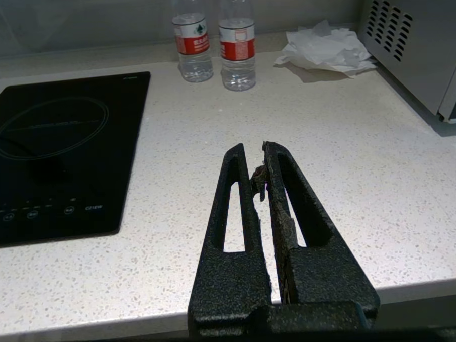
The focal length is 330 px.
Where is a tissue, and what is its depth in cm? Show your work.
Position in the image: (326, 48)
Edge pixels: (287, 39), (369, 54)
Apparent size = √((369 − 287)² + (54 − 39)²) = 83 px
Physical size ≈ 17.2 cm
Depth = focal length × physical size / apparent size = 330 × 17.2 / 83 = 68.4 cm
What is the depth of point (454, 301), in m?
0.35
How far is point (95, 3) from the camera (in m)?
0.67
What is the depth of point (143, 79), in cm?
66.8
